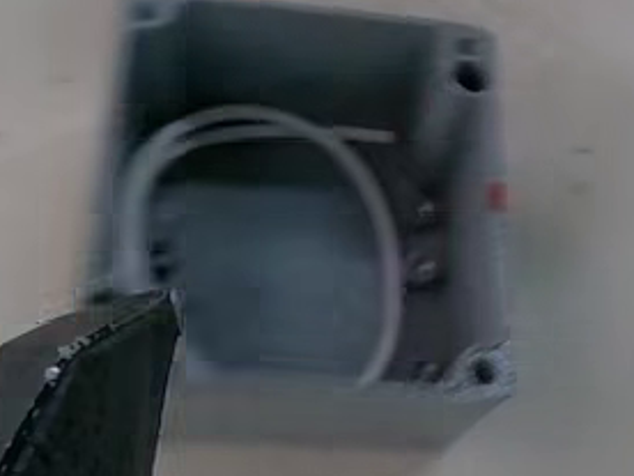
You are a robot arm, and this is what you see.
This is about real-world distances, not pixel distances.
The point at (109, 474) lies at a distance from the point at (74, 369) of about 1.1 centimetres.
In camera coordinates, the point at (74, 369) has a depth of 7.5 centimetres.
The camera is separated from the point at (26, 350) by 7.9 centimetres.
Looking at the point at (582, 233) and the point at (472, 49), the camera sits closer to the point at (472, 49).
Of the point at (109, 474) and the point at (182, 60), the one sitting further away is the point at (182, 60).
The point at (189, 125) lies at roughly 19.3 centimetres from the camera.
